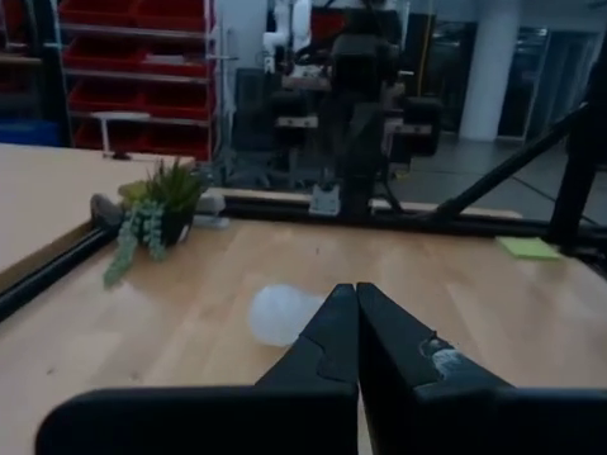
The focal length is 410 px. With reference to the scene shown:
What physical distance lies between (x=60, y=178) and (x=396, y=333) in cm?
93.5

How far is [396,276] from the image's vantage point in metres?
0.539

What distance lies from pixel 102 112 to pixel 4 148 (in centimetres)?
237.8

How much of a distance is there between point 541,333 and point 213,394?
48.8 cm

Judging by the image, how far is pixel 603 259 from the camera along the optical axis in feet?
2.212

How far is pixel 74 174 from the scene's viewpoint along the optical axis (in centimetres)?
88.6

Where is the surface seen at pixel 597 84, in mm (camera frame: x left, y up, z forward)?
(-440, 214, 593)

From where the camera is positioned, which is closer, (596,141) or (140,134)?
(596,141)

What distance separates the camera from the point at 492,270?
0.576 meters

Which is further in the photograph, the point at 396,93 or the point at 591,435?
the point at 396,93

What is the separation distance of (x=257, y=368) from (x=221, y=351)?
41 millimetres

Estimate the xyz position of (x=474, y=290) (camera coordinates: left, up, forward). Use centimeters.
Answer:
(-21.9, -8.1, 51.5)

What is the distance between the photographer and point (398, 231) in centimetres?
69.8

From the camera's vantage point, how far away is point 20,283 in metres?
0.437

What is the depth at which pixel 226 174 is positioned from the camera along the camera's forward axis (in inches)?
138.36

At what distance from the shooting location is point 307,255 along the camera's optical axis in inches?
22.89

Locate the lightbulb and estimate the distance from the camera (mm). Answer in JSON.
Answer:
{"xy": [281, 313], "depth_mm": 423}

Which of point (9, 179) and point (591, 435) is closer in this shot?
point (591, 435)
